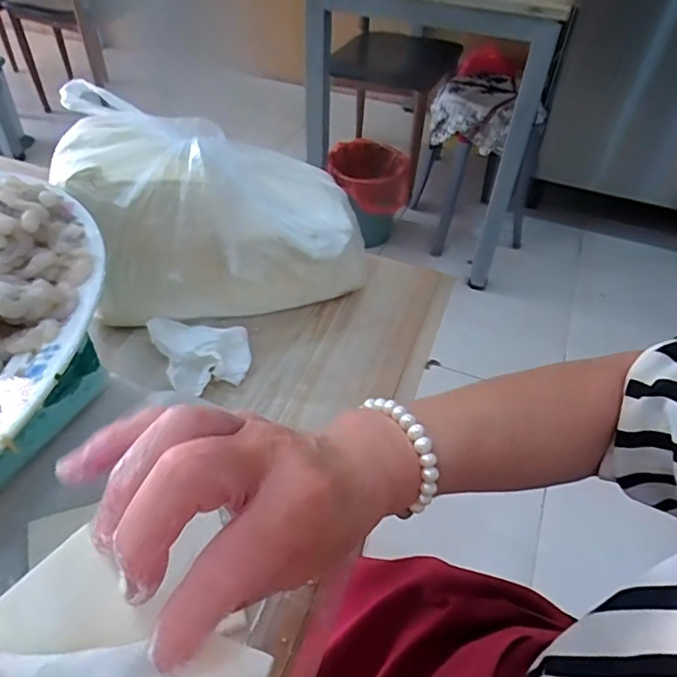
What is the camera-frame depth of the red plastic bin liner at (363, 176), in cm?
158.4
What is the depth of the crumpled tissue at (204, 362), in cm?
38.6
